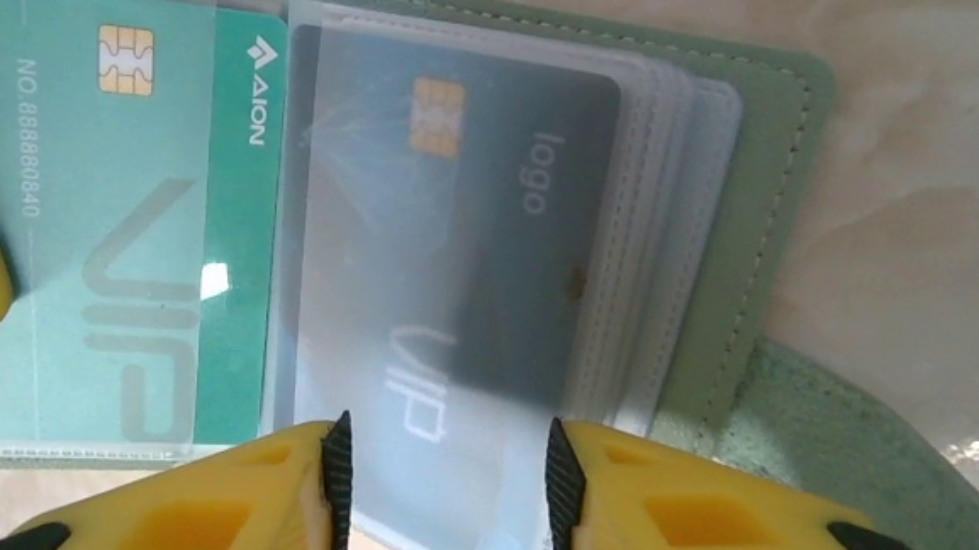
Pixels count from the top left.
**Which direction, right or left, should a viewer glance to move from the grey-blue card at 496,228 over to the green card at 73,228 in this picture?
A) right
B) left**
B)

**Quick one: tapping the green card at 73,228 to move it nearer the grey-blue card at 496,228. right or left side, as seen in the image?
A) right
B) left**
B)

